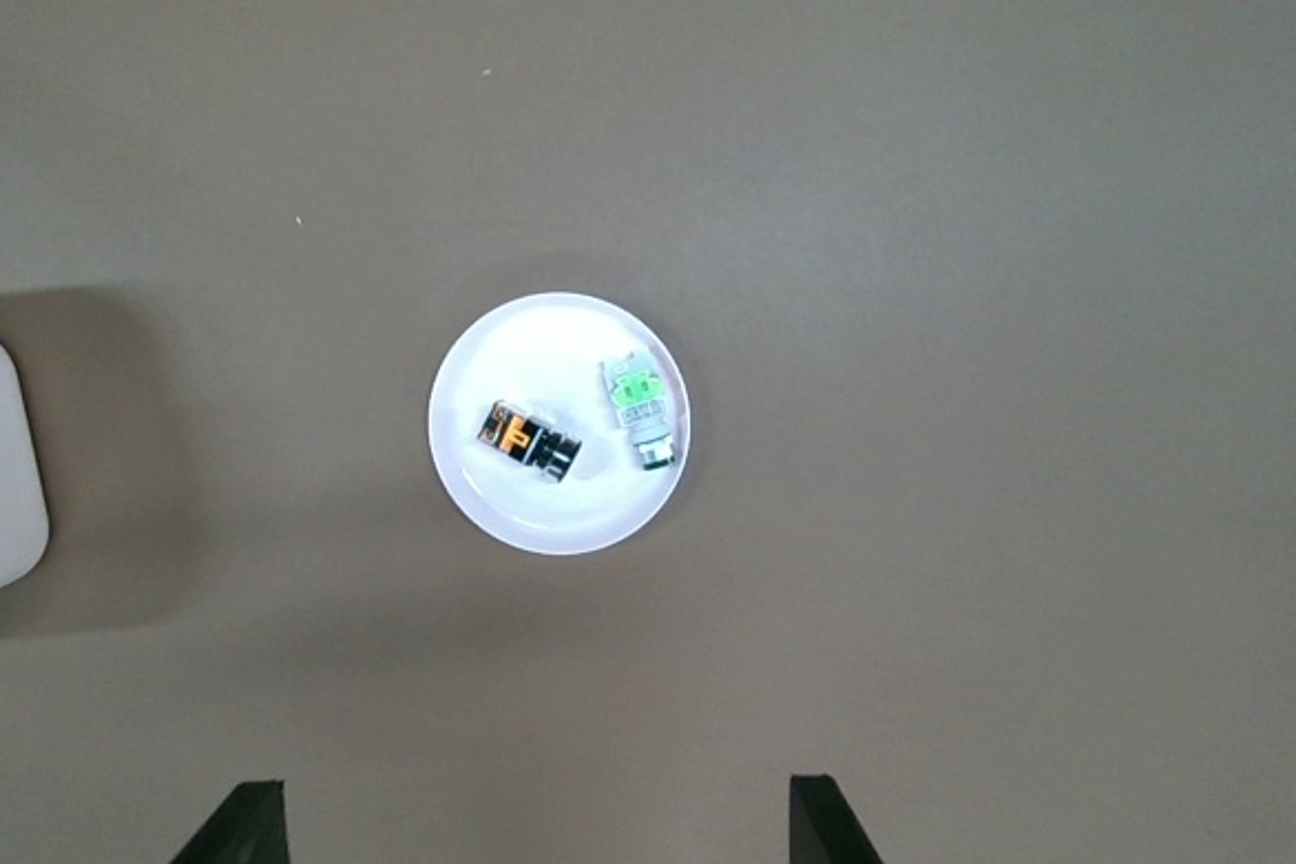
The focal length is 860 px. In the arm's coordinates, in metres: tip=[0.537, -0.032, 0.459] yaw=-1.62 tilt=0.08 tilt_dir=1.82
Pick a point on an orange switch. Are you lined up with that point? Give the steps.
Orange switch: at (525, 443)
Where the gripper would land: (618, 477)
Gap right in the image: about -0.062 m
Gap up in the image: about 0.028 m
Image right, in the arm's axes = (cos(yaw), sin(yaw)) = (cos(-1.62), sin(-1.62)) = (-0.049, -0.999)
Image up, in the arm's axes = (-sin(yaw), cos(yaw)) = (0.999, -0.049)
Move = gap right * image right + gap up * image up = -0.062 * (-0.049, -0.999) + 0.028 * (0.999, -0.049) = (0.031, 0.061) m
Goal = tip + move = (0.537, -0.032) + (0.031, 0.061) = (0.568, 0.029) m
Distance to move = sqrt(0.031^2 + 0.061^2) = 0.068 m
Lined up (within 0.02 m)? 0.068 >= 0.02, so no
